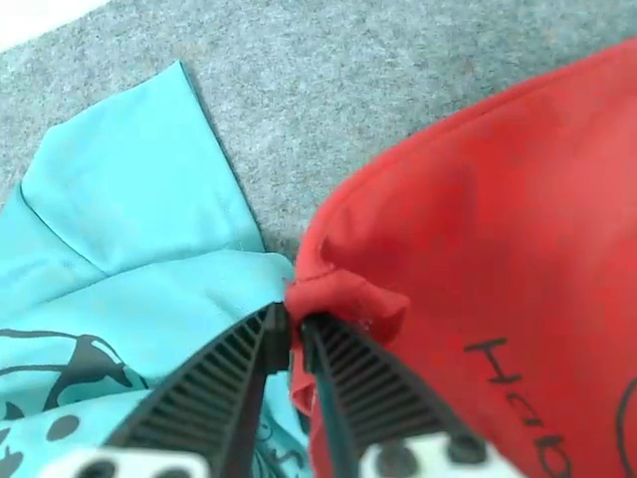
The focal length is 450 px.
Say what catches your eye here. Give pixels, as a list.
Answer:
- red shirt (479, 239)
- teal shirt (129, 228)

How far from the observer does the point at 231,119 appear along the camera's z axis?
22.1cm

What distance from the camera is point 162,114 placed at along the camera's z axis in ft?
0.741
